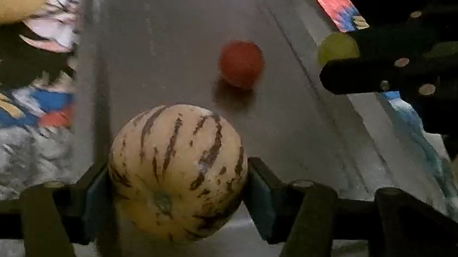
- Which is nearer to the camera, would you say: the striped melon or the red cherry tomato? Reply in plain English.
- Of the striped melon and the red cherry tomato, nearest the camera position is the striped melon.
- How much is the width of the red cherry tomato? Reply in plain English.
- The red cherry tomato measures 3.1 cm across.
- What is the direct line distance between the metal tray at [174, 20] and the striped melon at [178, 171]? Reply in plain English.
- A straight line from the metal tray to the striped melon would be 22.0 cm long.
